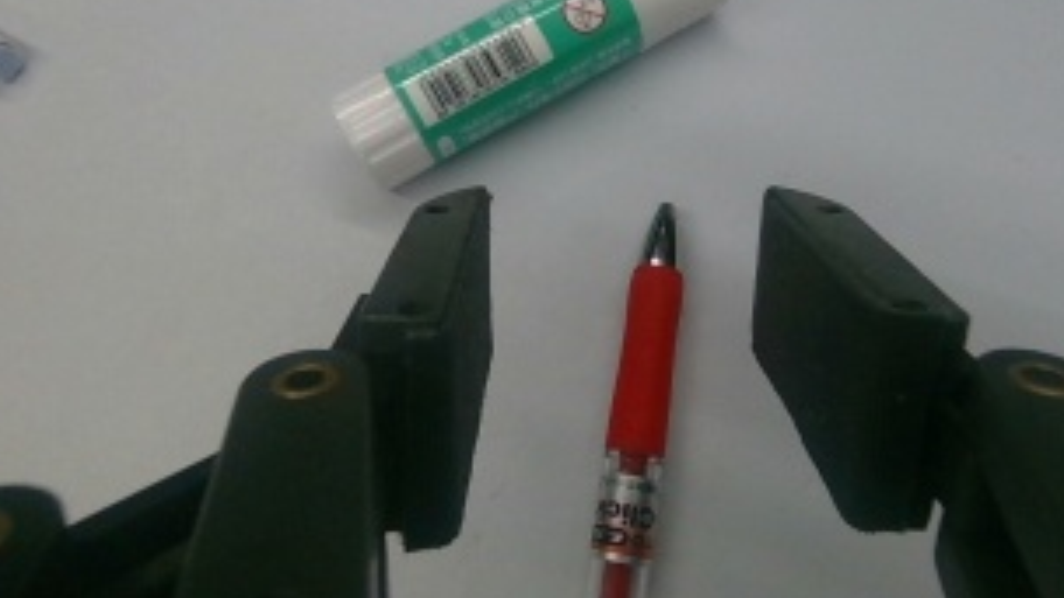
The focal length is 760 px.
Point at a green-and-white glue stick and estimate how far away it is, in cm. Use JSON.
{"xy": [533, 47], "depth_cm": 17.0}
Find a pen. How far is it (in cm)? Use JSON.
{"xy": [645, 340], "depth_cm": 15.4}
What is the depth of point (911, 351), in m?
0.07
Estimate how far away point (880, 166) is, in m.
0.17
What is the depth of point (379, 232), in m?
0.18
